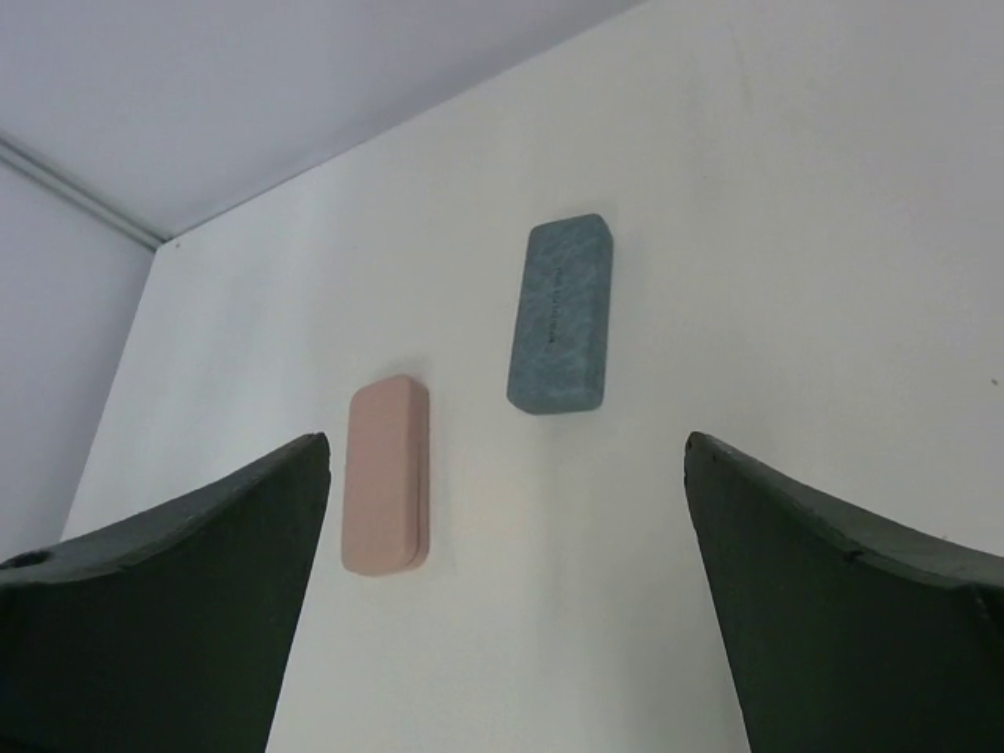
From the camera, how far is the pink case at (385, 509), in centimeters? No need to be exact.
~48cm

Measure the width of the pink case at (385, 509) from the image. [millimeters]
~70mm

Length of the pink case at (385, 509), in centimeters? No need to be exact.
~16cm

